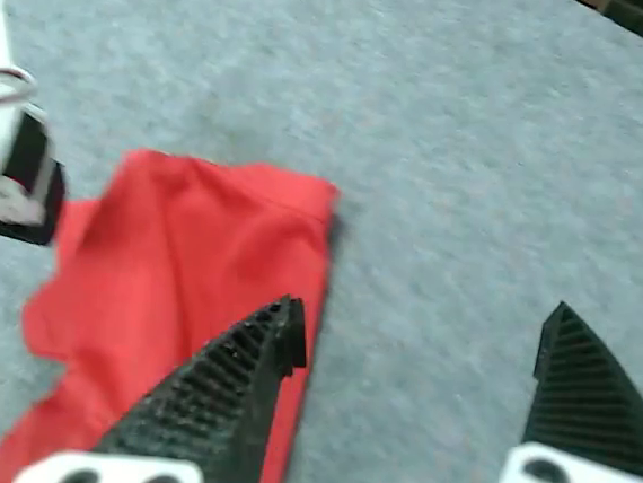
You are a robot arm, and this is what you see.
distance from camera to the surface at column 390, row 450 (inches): 11
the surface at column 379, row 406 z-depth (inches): 11
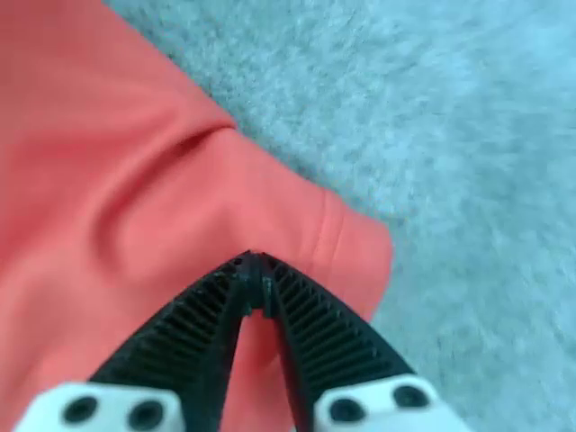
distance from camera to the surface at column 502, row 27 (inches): 6
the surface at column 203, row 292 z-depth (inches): 4
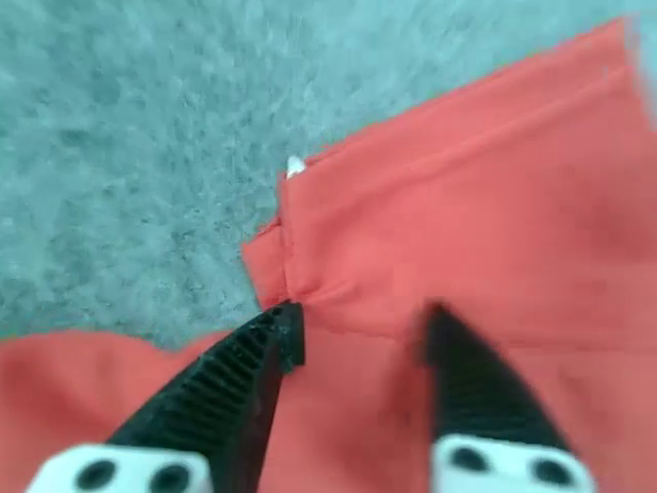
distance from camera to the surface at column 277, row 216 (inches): 6
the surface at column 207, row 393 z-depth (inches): 4
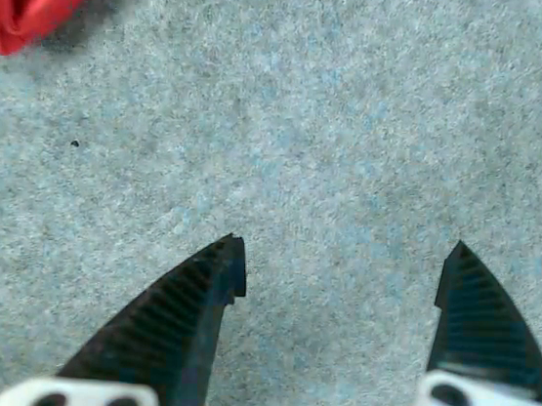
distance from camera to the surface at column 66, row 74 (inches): 7
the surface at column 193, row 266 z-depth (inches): 5
